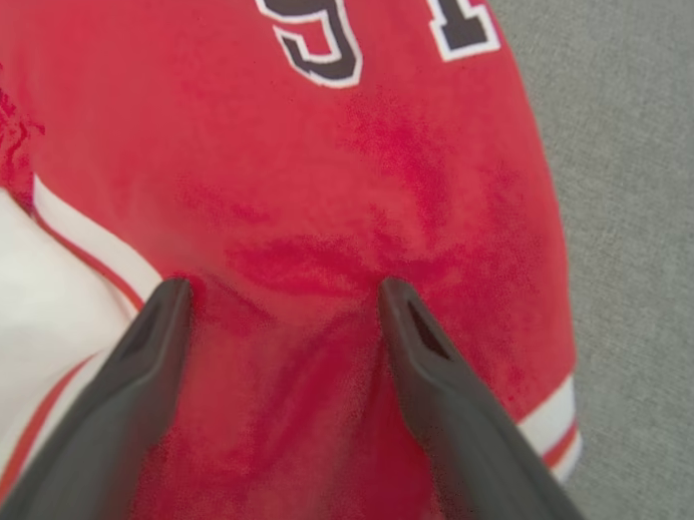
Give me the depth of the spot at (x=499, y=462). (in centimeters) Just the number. 6.8
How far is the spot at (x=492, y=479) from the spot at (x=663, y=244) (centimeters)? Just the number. 16.6
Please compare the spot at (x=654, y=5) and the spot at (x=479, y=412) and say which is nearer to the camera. spot at (x=479, y=412)
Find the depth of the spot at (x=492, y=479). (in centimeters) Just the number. 6.6
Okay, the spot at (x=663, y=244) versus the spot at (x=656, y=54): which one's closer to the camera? spot at (x=663, y=244)
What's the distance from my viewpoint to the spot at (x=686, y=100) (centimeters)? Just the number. 21.8
